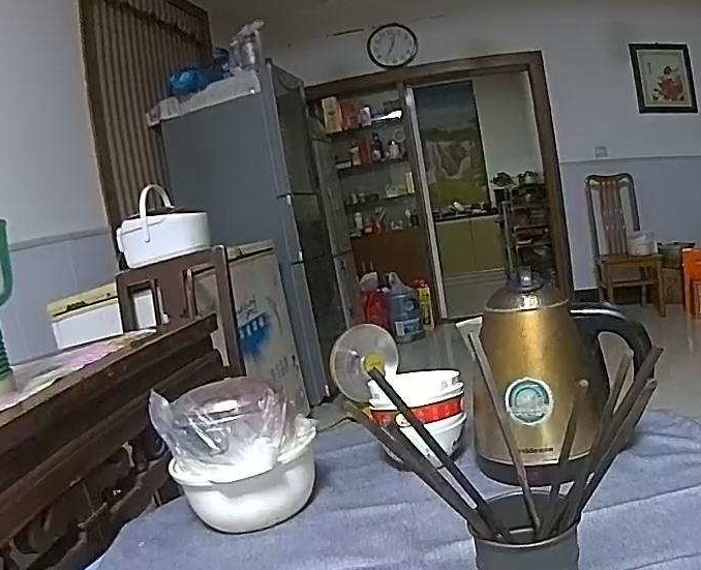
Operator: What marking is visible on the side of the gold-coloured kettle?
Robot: The kettle bears a round sticker in green and white tones.
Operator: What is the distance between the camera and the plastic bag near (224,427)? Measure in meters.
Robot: 0.66 meters
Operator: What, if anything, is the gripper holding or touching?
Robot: No gripper is visible in the photo, and nothing is seen being held.
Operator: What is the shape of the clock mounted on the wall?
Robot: Round
